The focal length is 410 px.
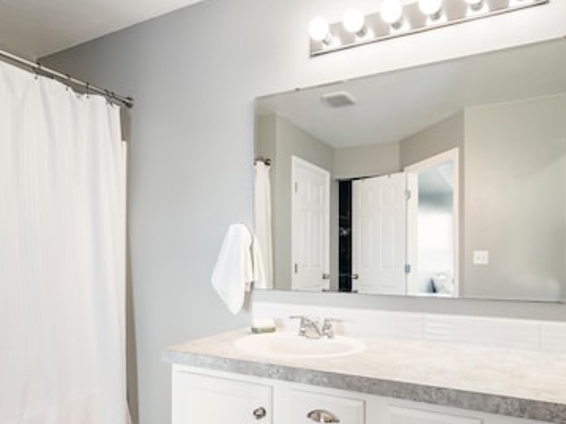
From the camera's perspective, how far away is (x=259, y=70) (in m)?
2.10

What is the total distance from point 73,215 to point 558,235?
217 centimetres

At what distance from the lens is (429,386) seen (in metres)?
0.98

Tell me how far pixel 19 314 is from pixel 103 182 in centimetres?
77

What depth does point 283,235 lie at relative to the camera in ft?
6.32

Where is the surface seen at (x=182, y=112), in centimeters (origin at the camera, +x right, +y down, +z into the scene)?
(-53, -52, 234)

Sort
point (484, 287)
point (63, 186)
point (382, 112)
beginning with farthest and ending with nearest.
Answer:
point (63, 186)
point (382, 112)
point (484, 287)

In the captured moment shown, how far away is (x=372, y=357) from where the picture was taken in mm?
1301

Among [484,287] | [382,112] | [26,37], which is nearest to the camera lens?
[484,287]

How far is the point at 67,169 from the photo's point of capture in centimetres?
215

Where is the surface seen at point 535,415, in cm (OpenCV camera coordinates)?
(59, 47, 84)

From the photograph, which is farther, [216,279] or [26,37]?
[26,37]

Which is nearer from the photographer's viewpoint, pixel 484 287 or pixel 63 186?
pixel 484 287

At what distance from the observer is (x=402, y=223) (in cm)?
163

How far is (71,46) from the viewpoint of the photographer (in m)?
2.85

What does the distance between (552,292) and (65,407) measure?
2195mm

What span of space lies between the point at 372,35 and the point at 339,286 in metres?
1.08

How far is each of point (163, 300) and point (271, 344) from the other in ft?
3.06

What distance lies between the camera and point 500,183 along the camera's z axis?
56.8 inches

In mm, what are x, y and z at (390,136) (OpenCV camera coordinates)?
(454, -306, 1698)

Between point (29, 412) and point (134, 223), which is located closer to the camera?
point (29, 412)

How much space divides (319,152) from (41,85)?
53.5 inches

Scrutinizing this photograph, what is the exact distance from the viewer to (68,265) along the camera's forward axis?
2.10 metres
